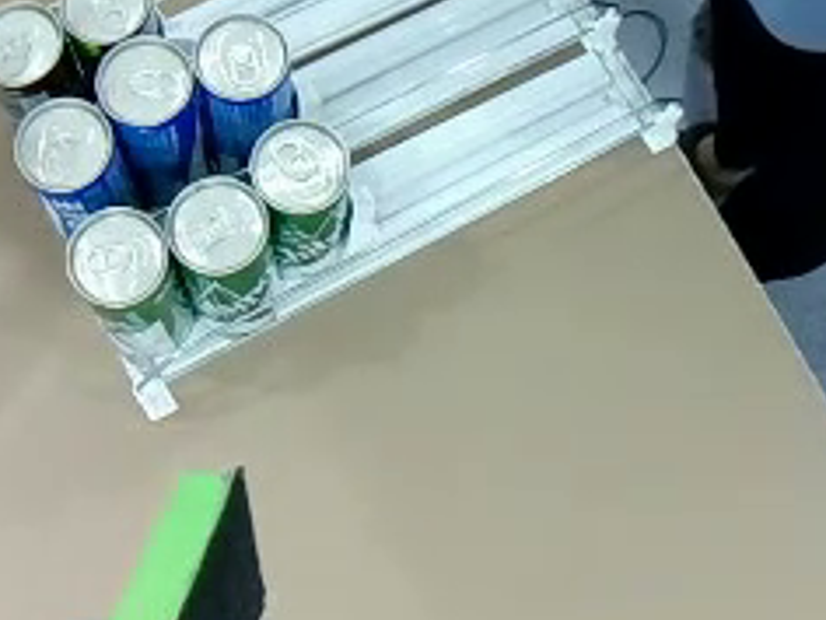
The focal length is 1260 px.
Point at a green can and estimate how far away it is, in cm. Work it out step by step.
Pixel: (215, 222)
Opposite edges: (174, 253), (269, 245)
Apparent size = √((269 − 174)² + (253 − 245)²) = 95 px
Real size ≈ 4.8 cm
Depth = focal length × real size ÷ apparent size = 1260 × 4.8 ÷ 95 = 63.7 cm
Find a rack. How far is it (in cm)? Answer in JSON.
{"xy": [456, 54], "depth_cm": 82.3}
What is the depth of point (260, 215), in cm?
62.3
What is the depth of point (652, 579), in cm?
72.8
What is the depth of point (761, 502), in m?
0.756
